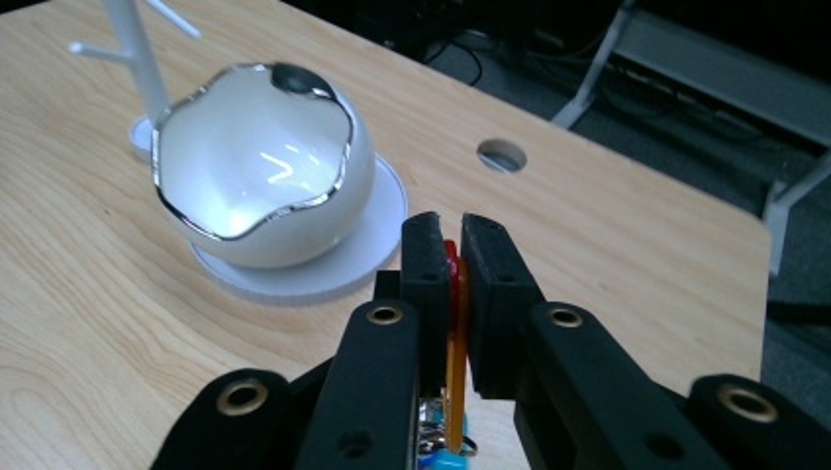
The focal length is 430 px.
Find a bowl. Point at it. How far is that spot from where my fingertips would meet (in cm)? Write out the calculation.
Where the fingertips would meet: pixel (448, 259), depth ≈ 11.2 cm
Bowl: pixel (263, 151), depth ≈ 31.5 cm
Ahead = object depth - fingertip depth = 31.5 - 11.2 = 20.3 cm
Right of the fingertips ≈ -12.1 cm
Down from the fingertips ≈ -6.8 cm
Total distance = sqrt(ahead^2 + right^2 + down^2) = sqrt(20.3^2 + (-12.1)^2 + (-6.8)^2) = 24.6 cm
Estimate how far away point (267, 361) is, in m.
0.266
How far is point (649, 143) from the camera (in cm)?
159.8
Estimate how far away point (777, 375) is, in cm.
105.2
